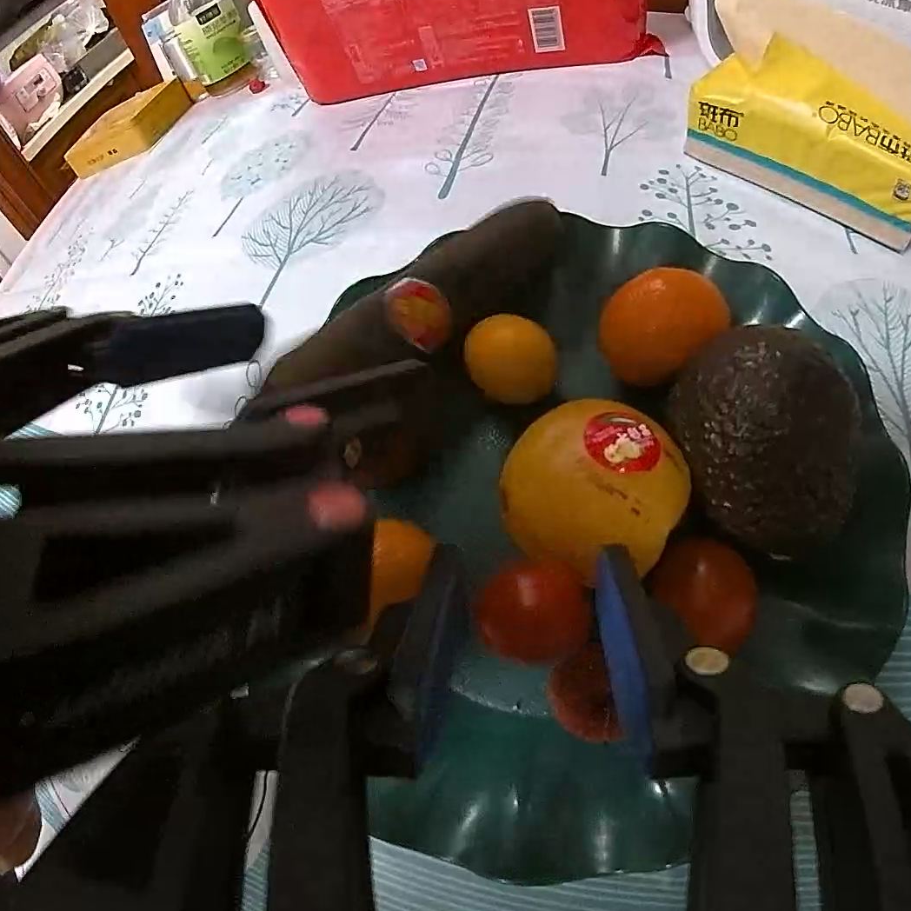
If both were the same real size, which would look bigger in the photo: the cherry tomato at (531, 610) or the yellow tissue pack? the cherry tomato
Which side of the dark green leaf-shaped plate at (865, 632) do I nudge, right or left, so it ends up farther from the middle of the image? left
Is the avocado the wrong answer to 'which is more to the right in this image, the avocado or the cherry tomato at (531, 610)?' no
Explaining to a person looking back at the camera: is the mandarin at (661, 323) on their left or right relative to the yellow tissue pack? right
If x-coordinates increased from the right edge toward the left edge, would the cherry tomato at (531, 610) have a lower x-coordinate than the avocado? no
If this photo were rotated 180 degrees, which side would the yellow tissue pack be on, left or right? left
